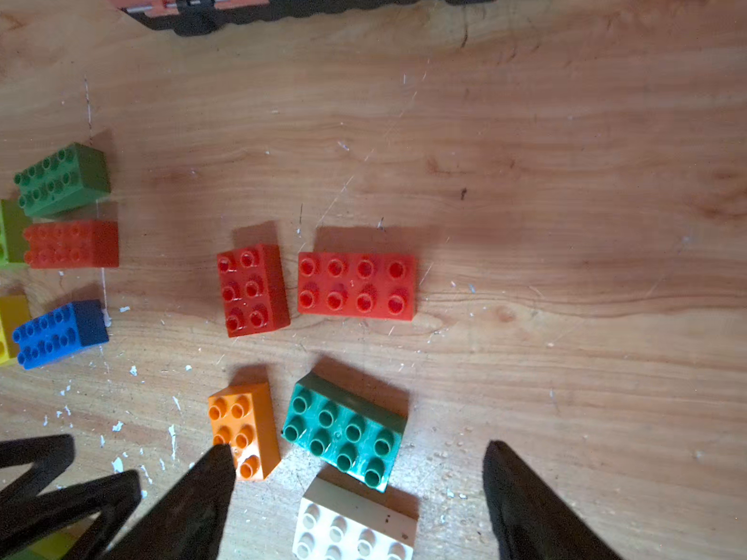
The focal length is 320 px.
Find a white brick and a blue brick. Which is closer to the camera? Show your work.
White brick: at (353, 533), depth: about 17.1 cm
Blue brick: at (58, 333), depth: about 23.7 cm
Compare the depths: 17.1 < 23.7
Answer: white brick
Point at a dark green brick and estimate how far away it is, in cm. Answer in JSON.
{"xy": [345, 434], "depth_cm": 16.7}
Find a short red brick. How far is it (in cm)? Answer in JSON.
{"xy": [254, 289], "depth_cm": 18.7}
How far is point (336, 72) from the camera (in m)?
0.19
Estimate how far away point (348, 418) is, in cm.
17.1
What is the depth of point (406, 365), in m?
0.18
